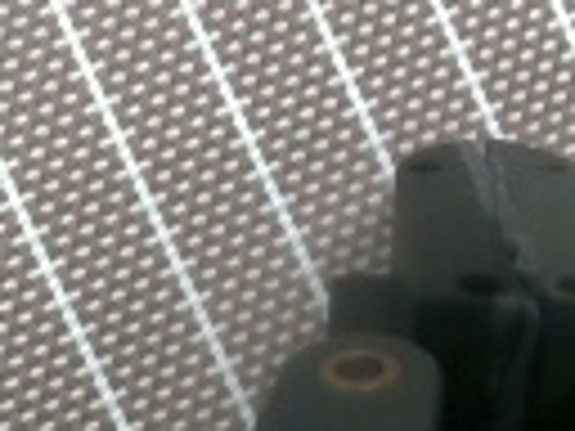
Checking: how far is point (496,392) from my camera right now? Use cm. Roughly is fine. Don't use digits.
Answer: Eight centimetres.
Checking: how far is point (500,74) from my camera right now? Use cm. Roughly is fine. Don't use digits.
Answer: Eleven centimetres.
Checking: how far is point (42,294) from my camera right now? Use cm. Roughly is fine. Don't use digits.
Answer: Eleven centimetres.
Checking: how far is point (375,222) from my camera right now? Use cm. Roughly is fine. Don't use digits.
Answer: Eleven centimetres.
Checking: how far is point (280,235) from my camera right now? Use cm. Roughly is fine. Don't use digits.
Answer: Eleven centimetres.
Checking: how far is point (500,145) from my camera right now? Use cm. Roughly is fine. Don't use digits.
Answer: Eleven centimetres.
Give an estimate of the distance between point (42,294) and point (500,74). Use cm. Roughly is fine. Don't use digits.
Answer: Six centimetres.
How far is point (316,213) from me, looking through this camera? Use cm. Roughly is fine. Don't use digits.
Answer: Eleven centimetres.
